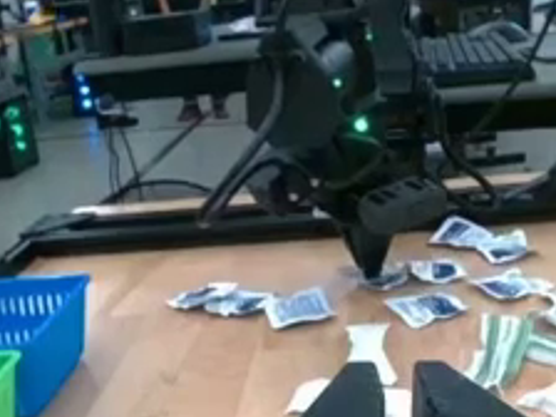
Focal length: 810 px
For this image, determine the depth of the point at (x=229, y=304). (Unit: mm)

633

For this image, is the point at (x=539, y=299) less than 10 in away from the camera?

no

